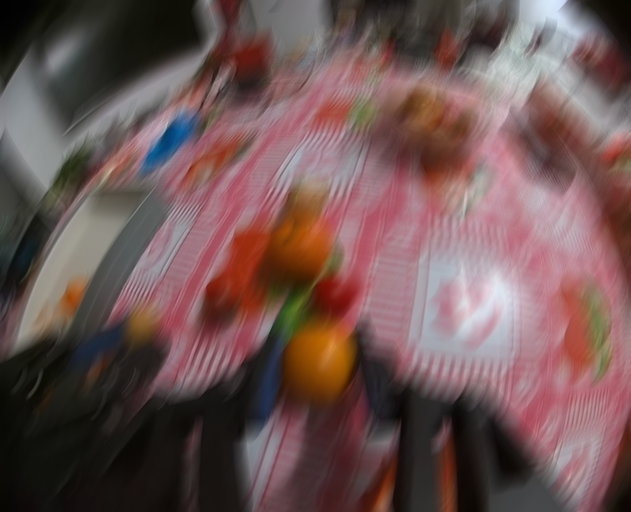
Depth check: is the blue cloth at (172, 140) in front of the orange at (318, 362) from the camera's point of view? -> Nope
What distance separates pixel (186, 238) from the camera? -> Roughly 18.1 centimetres
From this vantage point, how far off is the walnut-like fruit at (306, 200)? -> Roughly 15.5 centimetres
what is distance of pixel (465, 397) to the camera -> Roughly 6.2 centimetres
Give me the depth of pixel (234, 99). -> Roughly 37.8 centimetres
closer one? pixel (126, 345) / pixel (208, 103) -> Pixel (126, 345)
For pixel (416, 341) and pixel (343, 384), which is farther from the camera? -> Pixel (416, 341)
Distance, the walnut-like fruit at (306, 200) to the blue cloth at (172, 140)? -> Roughly 28.8 centimetres
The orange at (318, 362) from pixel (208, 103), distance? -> Roughly 55.2 centimetres
